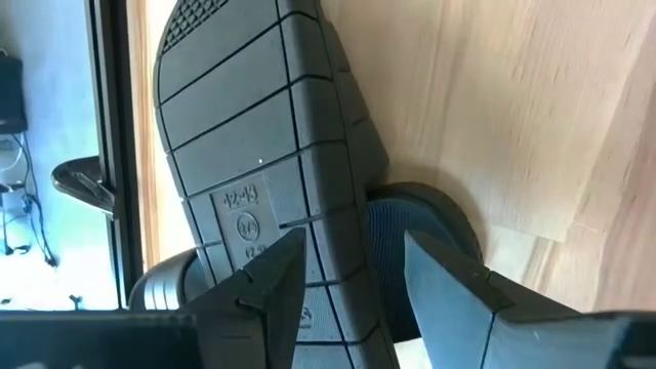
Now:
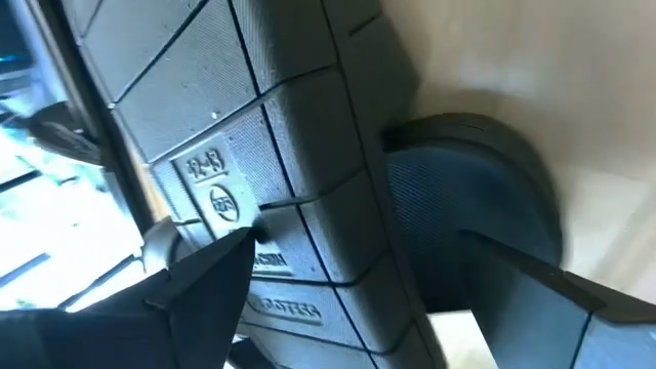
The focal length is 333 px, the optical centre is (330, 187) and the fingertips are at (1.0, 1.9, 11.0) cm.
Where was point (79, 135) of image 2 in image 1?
[100, 185]
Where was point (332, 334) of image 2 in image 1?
[318, 334]
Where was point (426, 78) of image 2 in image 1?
[392, 159]
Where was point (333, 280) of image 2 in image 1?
[327, 279]
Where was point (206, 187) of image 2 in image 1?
[236, 213]
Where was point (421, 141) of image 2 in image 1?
[386, 196]
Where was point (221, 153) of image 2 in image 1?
[258, 187]
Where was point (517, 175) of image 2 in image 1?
[446, 220]
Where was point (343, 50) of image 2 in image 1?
[348, 133]
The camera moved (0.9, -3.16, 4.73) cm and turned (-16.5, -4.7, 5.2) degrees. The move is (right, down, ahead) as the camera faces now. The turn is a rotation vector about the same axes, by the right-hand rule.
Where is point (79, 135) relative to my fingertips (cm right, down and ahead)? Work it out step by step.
Same point in image 1: (100, 185)
Lens distortion: small
Without the rotation = (100, 185) rotated by (16.5, 4.7, -5.2) degrees = (128, 109)
Shift in x = 128 - 79 = 49 px
Pixels from centre = 128 - 330 = -202 px
Depth = (focal length * move right - pixels from centre * move ahead) / shift = (333 * 0.9 - (-202) * 4.73) / 49 = (299.7 - (-955.46)) / 49 = 1255.16 / 49 = 25.6 cm
Right of the camera: about -19.5 cm
Down from the camera: about -4.0 cm
Offset = (right, down, depth) - fingertips = (-19.5, -4.0, 25.6) - (1.0, 1.9, 11.0) = (-20.5, -5.9, 14.6) cm
Would the fingertips close on that exact spot? no
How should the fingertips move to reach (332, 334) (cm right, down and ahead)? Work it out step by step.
Same point in image 1: (318, 334)
Lens distortion: small
Without the rotation = (318, 334) rotated by (16.5, 4.7, -5.2) degrees = (354, 229)
Shift in y = 229 - 334 = -105 px
Pixels from centre = 229 - 187 = 42 px
Depth = (focal length * move down - pixels from centre * move ahead) / shift = (333 * (-3.16) - 42 * 4.73) / (-105) = (-1052.28 - 198.66) / (-105) = -1250.94 / (-105) = 11.9 cm
Right of the camera = (x - centre x) * depth / focal length = (332 - 330) * 11.9 / 333 = 0.1 cm
Down from the camera = (y - centre y) * depth / focal length = (334 - 187) * 11.9 / 333 = 5.3 cm
Offset = (right, down, depth) - fingertips = (0.1, 5.3, 11.9) - (1.0, 1.9, 11.0) = (-0.9, 3.4, 0.9) cm
Would the fingertips close on that exact spot? no
